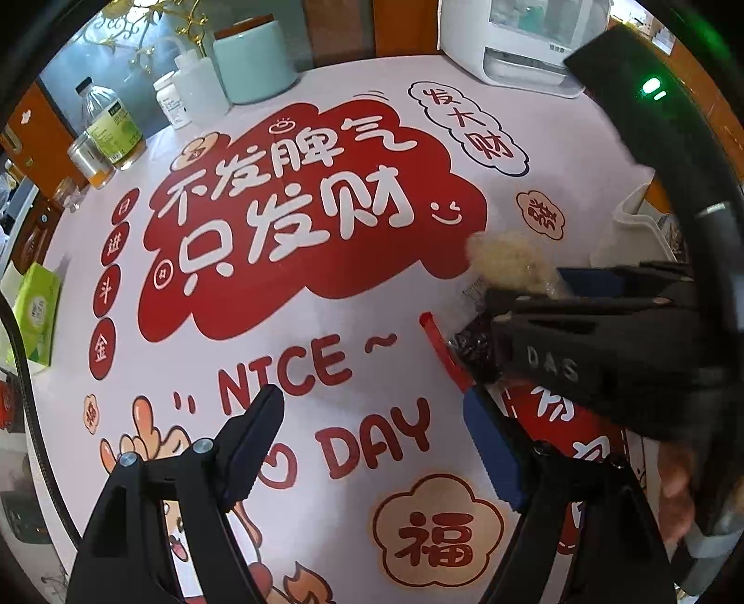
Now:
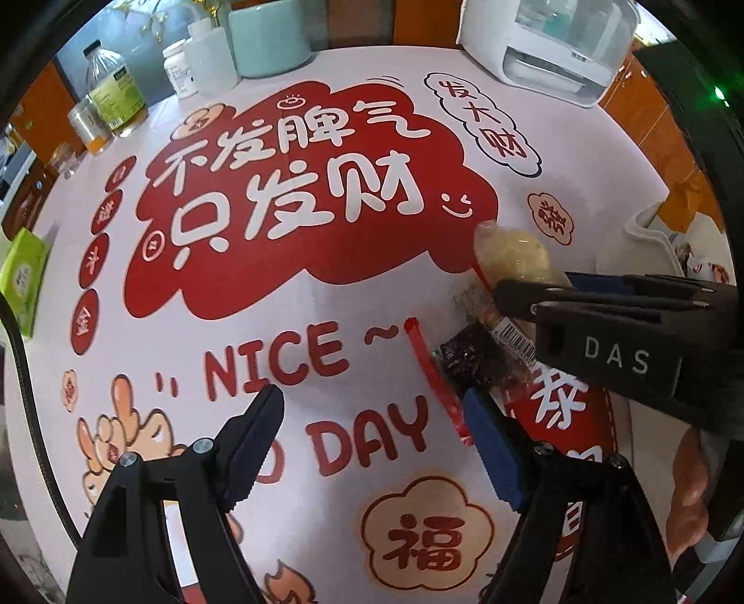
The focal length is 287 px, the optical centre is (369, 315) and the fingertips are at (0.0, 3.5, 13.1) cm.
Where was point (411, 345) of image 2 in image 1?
[409, 351]
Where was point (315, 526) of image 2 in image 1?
[329, 528]
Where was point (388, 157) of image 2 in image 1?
[377, 172]
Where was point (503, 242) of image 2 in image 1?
[492, 247]
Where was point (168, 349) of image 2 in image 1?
[183, 369]
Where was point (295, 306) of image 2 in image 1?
[300, 323]
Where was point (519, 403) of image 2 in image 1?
[519, 398]
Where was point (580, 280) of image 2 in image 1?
[571, 276]
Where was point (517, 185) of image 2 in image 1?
[505, 186]
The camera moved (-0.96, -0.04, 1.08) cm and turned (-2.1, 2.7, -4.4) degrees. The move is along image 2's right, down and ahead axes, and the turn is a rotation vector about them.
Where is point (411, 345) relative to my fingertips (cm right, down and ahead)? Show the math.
In image 1: (409, 351)
Lens distortion: small
With the camera's turn undone = (409, 351) rotated by (2.1, -2.7, 4.4) degrees = (393, 343)
Shift in x = 393 - 411 = -18 px
Pixels from centre = 393 - 369 = 24 px
Depth = (focal length * move right - pixels from centre * move ahead) / shift = (287 * (-0.96) - 24 * 1.08) / (-18) = (-275.52 - 25.92) / (-18) = -301.44 / (-18) = 16.7 cm
Right of the camera = (x - centre x) * depth / focal length = (411 - 369) * 16.7 / 287 = 2.4 cm
Down from the camera = (y - centre y) * depth / focal length = (345 - 315) * 16.7 / 287 = 1.7 cm
Offset = (right, down, depth) - fingertips = (2.4, 1.7, 16.7) - (0.0, 3.5, 13.1) = (2.4, -1.8, 3.6) cm
Between the fingers? no
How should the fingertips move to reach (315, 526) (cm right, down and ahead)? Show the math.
In image 1: (329, 528)
Lens distortion: noticeable, but triangulation still works here
With the camera's turn undone = (329, 528) rotated by (2.1, -2.7, 4.4) degrees = (301, 510)
Shift in y = 510 - 526 = -16 px
Pixels from centre = 510 - 315 = 195 px
Depth = (focal length * move down - pixels from centre * move ahead) / shift = (287 * (-0.04) - 195 * 1.08) / (-16) = (-11.48 - 210.6) / (-16) = -222.08 / (-16) = 13.9 cm
Right of the camera ≈ -3.4 cm
Down from the camera ≈ 13.0 cm
Offset = (right, down, depth) - fingertips = (-3.4, 13.0, 13.9) - (0.0, 3.5, 13.1) = (-3.4, 9.5, 0.8) cm
Between the fingers? no
